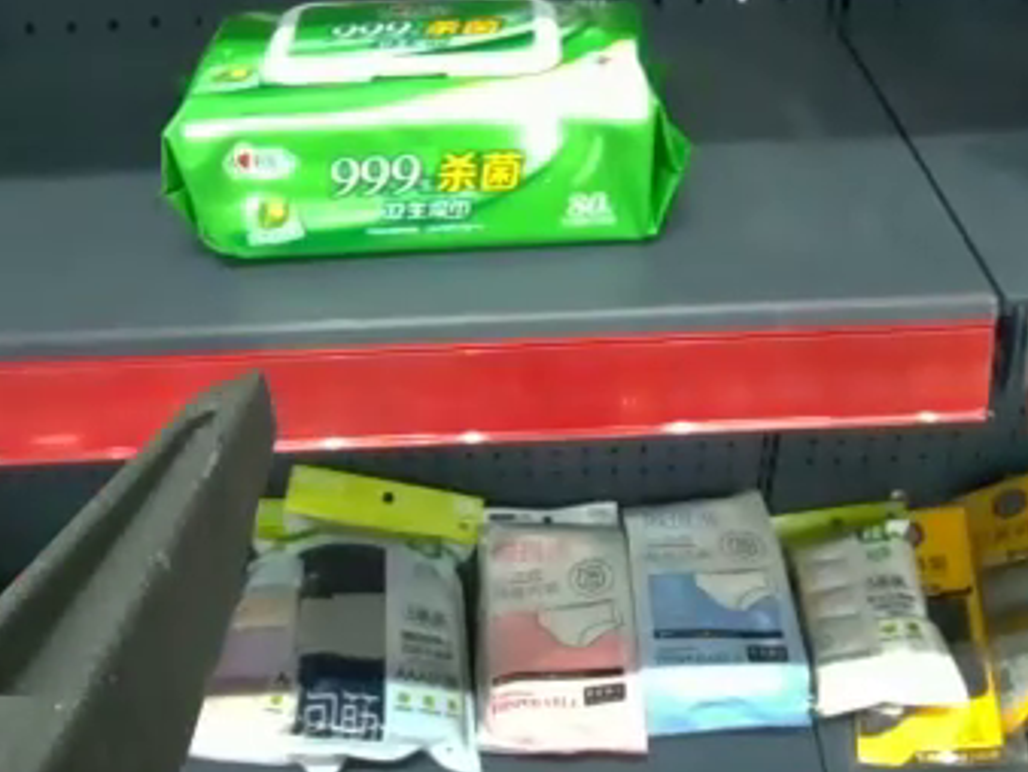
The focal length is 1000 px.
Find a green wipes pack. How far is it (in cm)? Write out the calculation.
Location: (424, 129)
Opposite edges: (163, 137), (665, 111)
Apparent size = sqrt((665 - 163)^2 + (137 - 111)^2) = 503 px
True size: about 18.8 cm
Distance = focal length * true size / apparent size = 1000 * 18.8 / 503 = 37.4 cm
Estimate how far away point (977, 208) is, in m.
0.427
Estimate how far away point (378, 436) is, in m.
0.380
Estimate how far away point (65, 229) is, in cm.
44.0
